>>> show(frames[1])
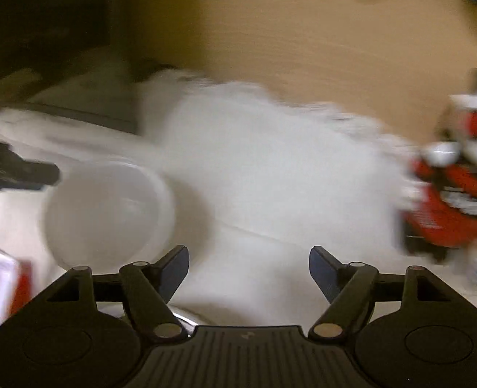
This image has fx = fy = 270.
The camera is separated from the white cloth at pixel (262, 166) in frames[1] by 34.4 cm.
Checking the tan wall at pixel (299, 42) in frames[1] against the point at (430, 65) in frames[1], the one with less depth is the point at (430, 65) in frames[1].
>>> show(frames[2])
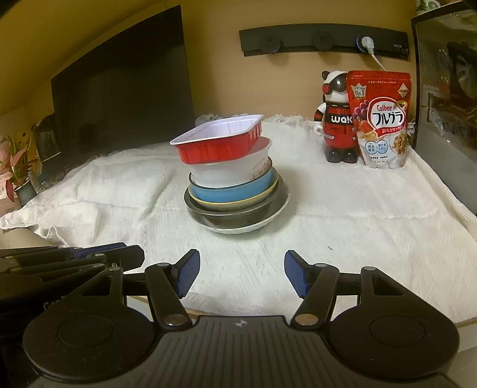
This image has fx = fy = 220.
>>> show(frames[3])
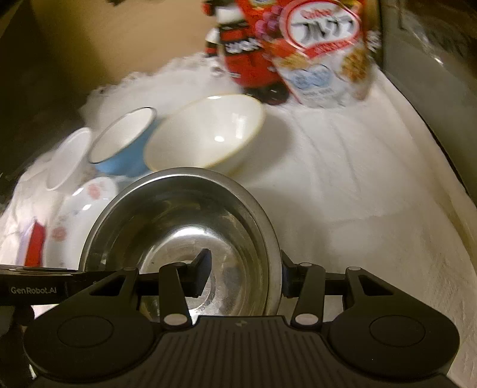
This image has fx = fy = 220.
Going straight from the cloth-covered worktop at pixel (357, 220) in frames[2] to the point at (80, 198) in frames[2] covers 75.2 cm.
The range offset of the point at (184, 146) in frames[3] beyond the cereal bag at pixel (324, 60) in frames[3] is 8.2 cm.
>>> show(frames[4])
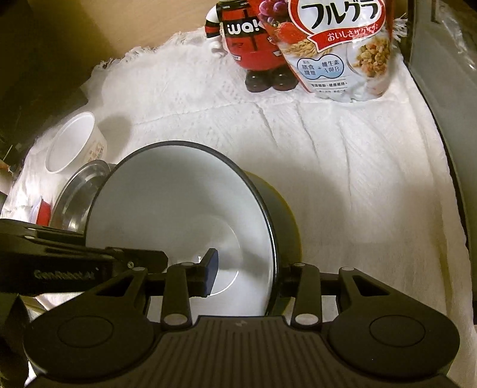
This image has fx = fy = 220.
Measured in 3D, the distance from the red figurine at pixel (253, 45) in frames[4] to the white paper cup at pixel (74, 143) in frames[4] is 42.4 cm.
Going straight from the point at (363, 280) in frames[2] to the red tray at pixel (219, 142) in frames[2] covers 24.4 cm.
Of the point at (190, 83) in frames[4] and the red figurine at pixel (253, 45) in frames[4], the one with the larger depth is the point at (190, 83) in frames[4].
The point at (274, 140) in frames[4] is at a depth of 27.2 cm.
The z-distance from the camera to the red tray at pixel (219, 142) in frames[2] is 28.0 cm.
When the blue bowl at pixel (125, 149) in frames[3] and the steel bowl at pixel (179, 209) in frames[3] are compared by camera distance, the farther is the blue bowl.
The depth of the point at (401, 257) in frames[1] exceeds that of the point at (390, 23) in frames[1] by 6.9 cm.
